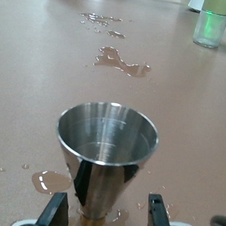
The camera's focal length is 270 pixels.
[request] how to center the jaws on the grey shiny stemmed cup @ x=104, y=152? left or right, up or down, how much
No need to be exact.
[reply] Left: 0mm, up: 42mm.
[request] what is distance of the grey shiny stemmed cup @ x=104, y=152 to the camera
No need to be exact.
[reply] About 146mm.
